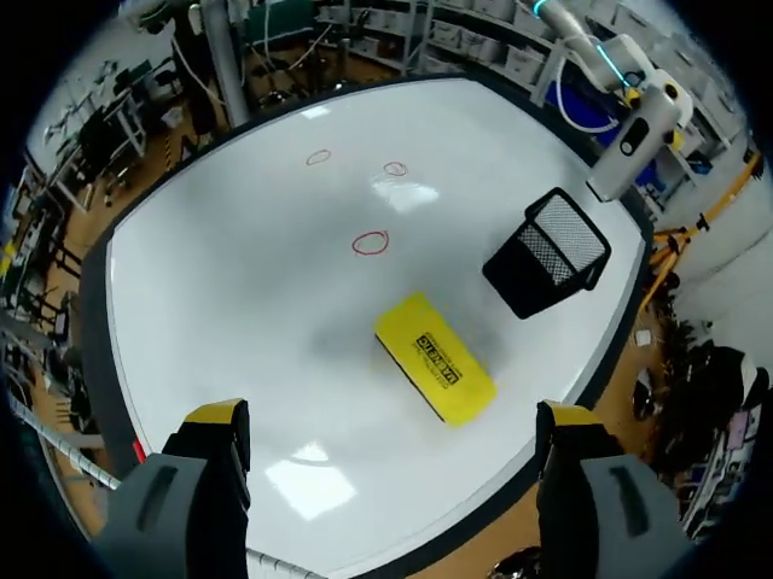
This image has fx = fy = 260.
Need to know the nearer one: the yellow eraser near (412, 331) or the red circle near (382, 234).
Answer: That's the yellow eraser.
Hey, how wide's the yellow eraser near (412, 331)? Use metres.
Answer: About 0.05 metres.
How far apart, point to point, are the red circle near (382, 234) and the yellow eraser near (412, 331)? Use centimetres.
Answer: Close to 11 centimetres.
